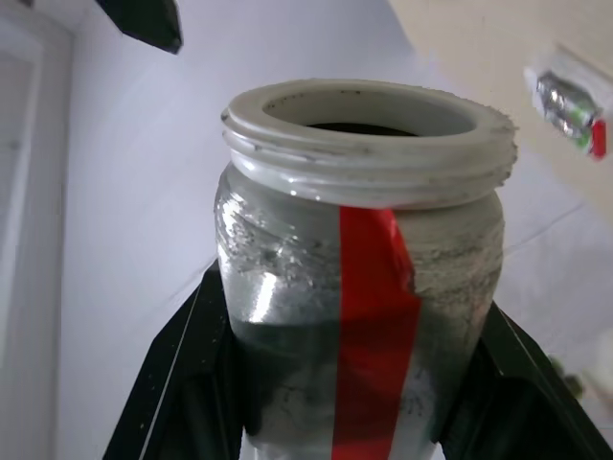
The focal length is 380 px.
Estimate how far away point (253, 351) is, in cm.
6.1
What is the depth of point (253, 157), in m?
0.055
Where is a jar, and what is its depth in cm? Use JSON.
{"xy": [335, 157], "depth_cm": 5.1}
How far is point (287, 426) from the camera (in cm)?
6.5
